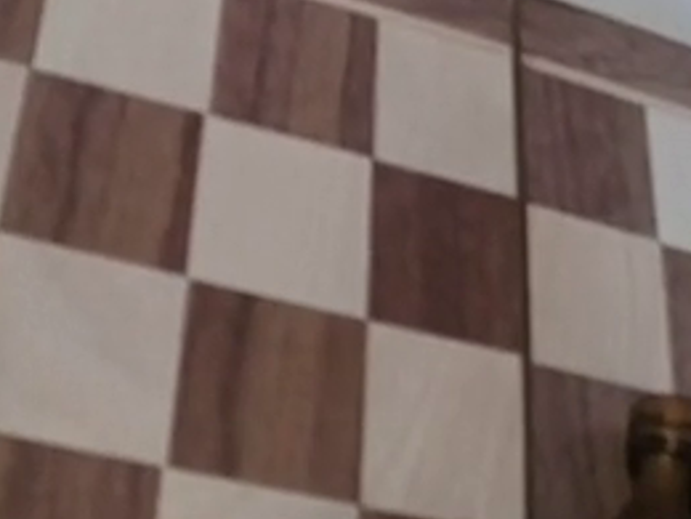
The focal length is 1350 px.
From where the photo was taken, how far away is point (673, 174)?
25.8cm

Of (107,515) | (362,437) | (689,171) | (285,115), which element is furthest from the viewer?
(689,171)

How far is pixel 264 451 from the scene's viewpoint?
0.196 m

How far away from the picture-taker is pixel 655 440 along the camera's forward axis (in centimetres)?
21.3

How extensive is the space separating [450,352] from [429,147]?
0.038m

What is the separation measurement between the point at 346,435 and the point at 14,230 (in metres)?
0.058

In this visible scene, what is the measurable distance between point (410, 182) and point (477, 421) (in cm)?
4.3

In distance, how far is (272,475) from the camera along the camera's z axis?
195 mm

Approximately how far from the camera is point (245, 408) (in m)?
0.198

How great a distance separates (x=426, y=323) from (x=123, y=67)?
0.064 meters

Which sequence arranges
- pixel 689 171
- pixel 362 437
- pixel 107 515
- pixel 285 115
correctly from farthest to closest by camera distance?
pixel 689 171, pixel 285 115, pixel 362 437, pixel 107 515

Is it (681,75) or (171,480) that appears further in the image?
(681,75)

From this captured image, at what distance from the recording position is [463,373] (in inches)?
8.53

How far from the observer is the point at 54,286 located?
0.638 ft

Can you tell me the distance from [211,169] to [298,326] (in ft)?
0.096

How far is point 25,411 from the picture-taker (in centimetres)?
18.4

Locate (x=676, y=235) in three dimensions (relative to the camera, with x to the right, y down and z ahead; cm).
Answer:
(6.2, -0.4, 25.1)

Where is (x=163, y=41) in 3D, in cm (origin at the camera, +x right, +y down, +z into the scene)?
(-3.0, -3.6, 22.2)

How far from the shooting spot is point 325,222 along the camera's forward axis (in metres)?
0.219

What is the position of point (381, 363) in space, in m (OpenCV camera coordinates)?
(0.006, 0.016, 0.211)

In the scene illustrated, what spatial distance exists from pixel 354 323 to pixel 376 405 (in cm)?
1.4
